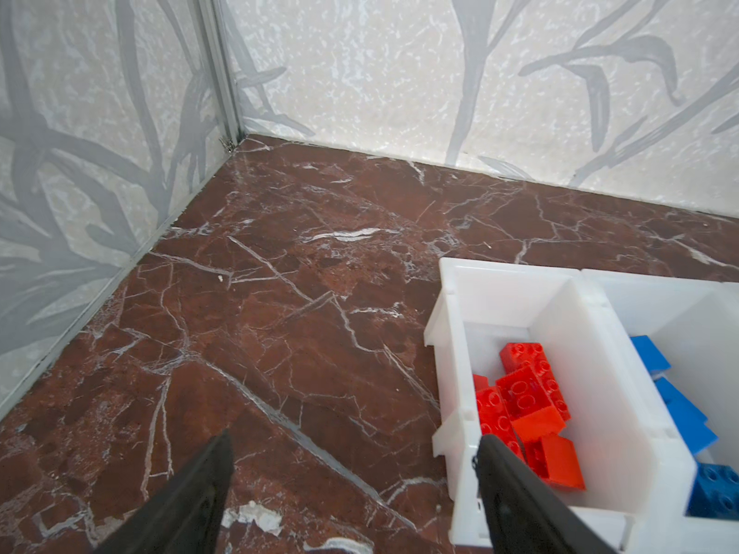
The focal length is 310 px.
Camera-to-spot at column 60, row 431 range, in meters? Roughly 0.233 m
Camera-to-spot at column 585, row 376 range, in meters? Roughly 0.247 m
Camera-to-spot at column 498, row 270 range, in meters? Roughly 0.270 m
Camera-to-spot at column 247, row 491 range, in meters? Roughly 0.223 m
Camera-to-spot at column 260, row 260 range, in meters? Roughly 0.357 m
